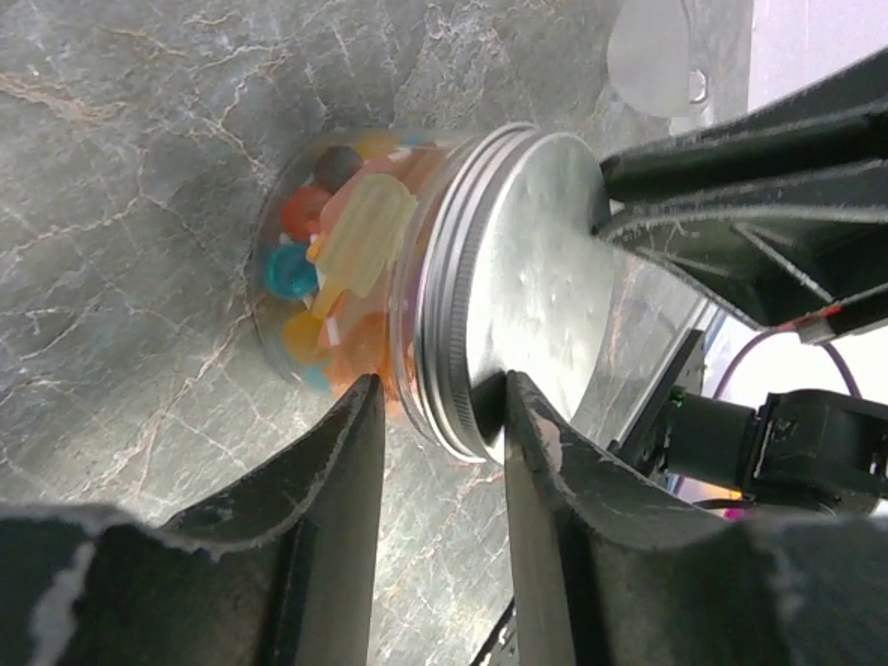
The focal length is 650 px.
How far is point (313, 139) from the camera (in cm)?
17.6
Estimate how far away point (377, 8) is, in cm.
18.7
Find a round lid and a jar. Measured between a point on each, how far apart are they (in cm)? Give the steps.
Round lid: pixel (516, 318), depth ~ 14.4 cm
Jar: pixel (432, 265), depth ~ 13.2 cm
Gap across the image ~ 2.1 cm
Depth gap = 14.4 - 13.2 = 1.2 cm
Straight-line distance = sqrt(gap across the image**2 + depth gap**2) = sqrt(2.1**2 + 1.2**2) = 2.4 cm
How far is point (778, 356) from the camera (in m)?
0.704
